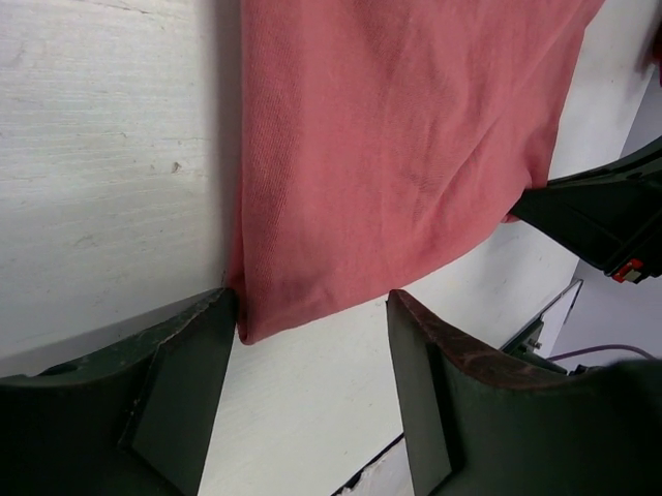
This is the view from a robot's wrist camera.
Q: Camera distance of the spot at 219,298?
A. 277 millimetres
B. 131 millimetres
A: B
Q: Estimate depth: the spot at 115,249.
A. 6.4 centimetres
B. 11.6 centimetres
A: B
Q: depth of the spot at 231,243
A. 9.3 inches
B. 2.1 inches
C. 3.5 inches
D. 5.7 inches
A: D
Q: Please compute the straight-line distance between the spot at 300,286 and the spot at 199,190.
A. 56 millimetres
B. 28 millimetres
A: A
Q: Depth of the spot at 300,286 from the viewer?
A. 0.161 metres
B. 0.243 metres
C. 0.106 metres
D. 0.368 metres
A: A
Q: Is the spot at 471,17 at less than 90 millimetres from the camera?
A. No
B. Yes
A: A
